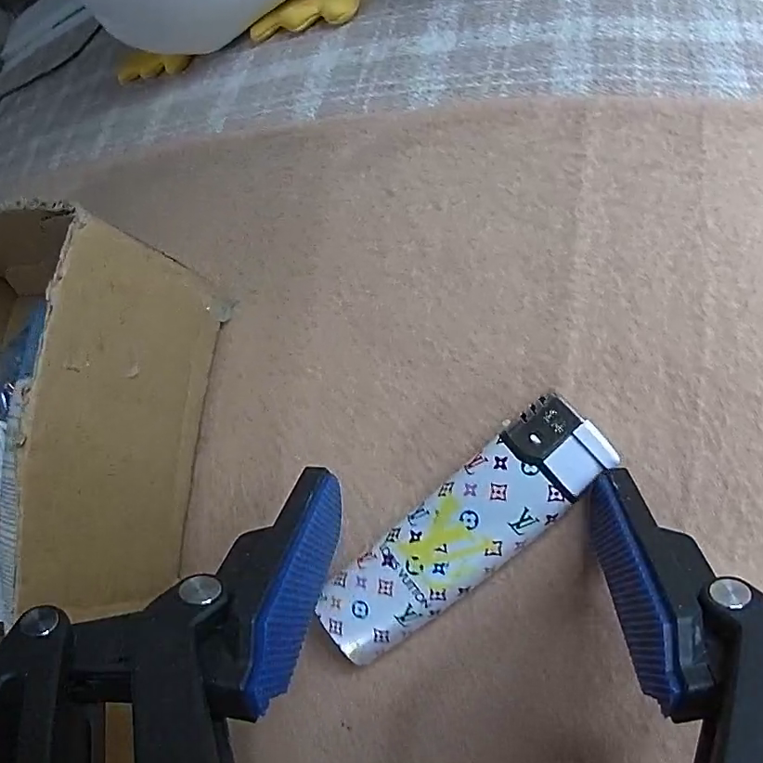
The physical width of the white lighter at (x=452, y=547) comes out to 2.3 cm.
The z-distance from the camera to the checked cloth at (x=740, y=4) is 15.1 cm.
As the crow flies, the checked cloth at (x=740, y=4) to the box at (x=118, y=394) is 22.1 cm.
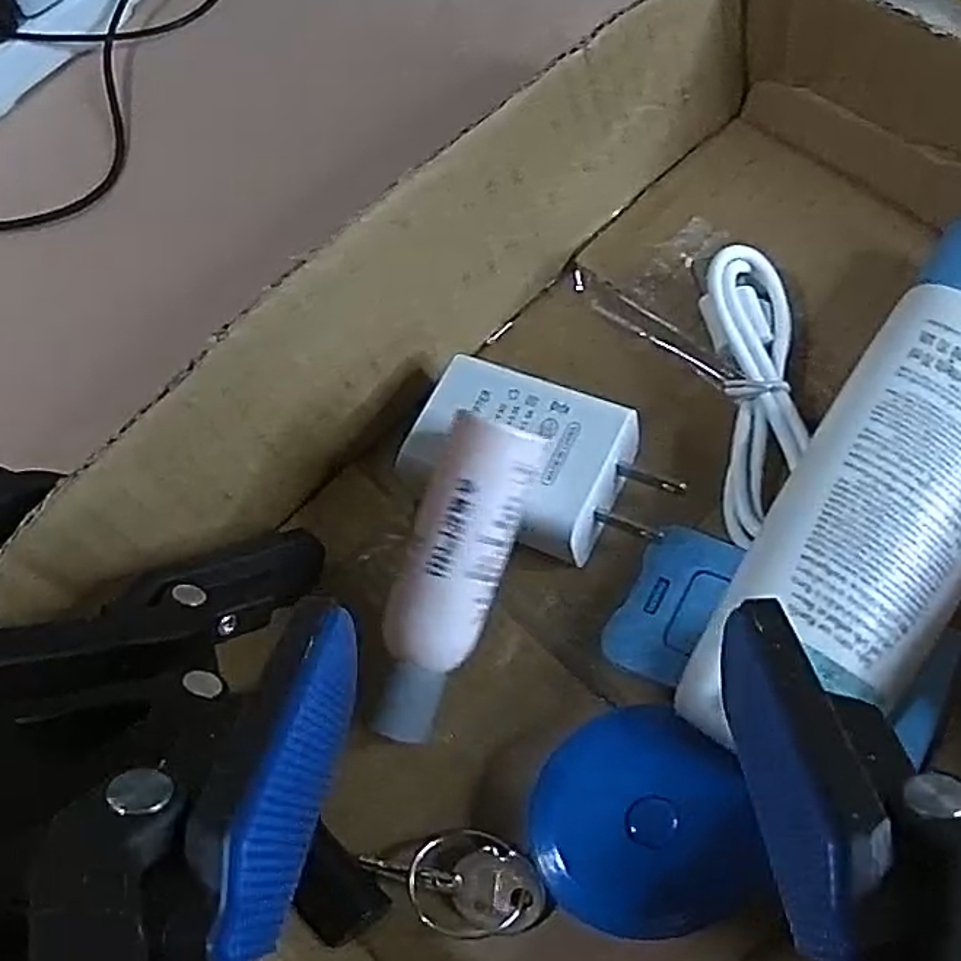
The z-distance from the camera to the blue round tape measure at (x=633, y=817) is 16.3 cm.
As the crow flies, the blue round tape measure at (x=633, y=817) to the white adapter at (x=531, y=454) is 7.8 cm.
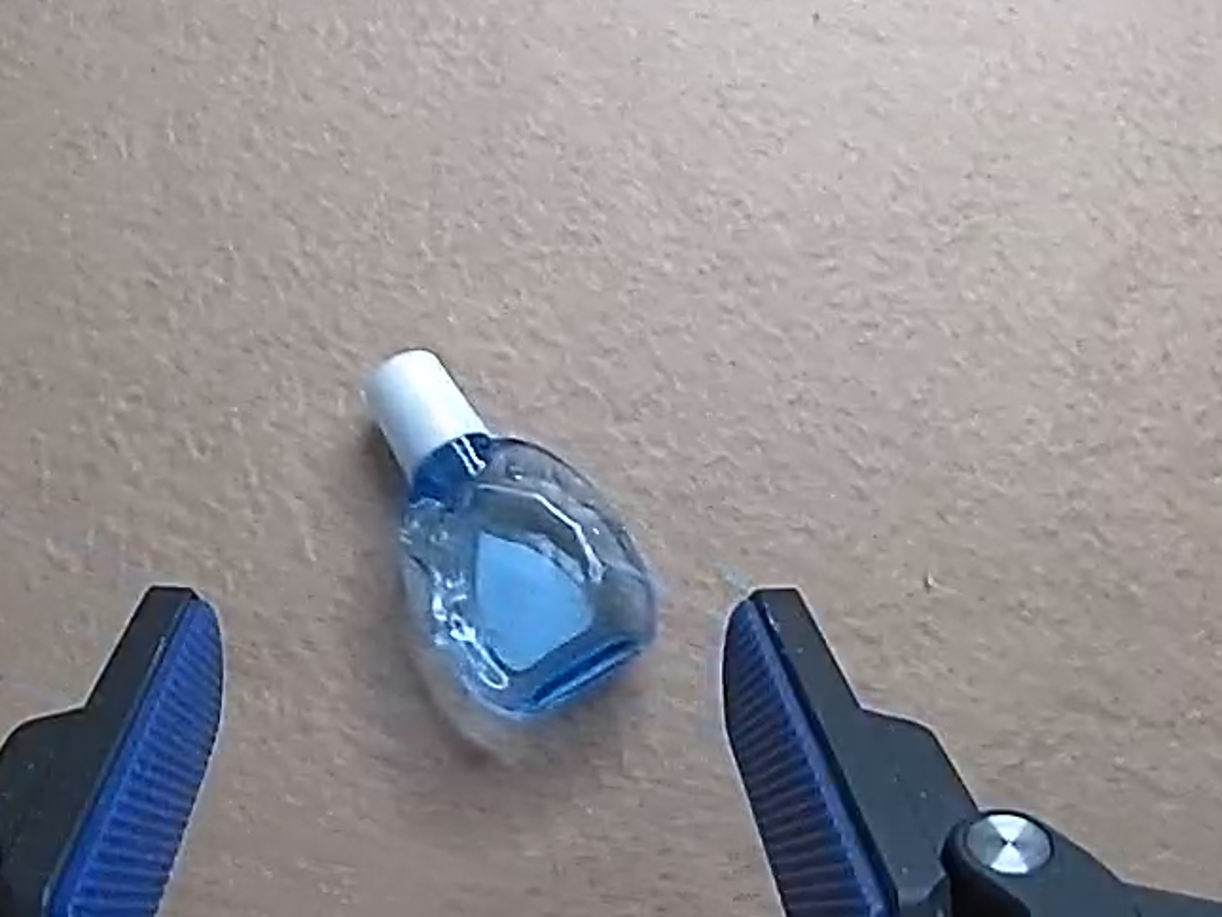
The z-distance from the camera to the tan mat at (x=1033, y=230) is 19.1 cm.
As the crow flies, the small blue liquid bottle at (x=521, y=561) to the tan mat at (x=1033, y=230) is 11.0 cm.
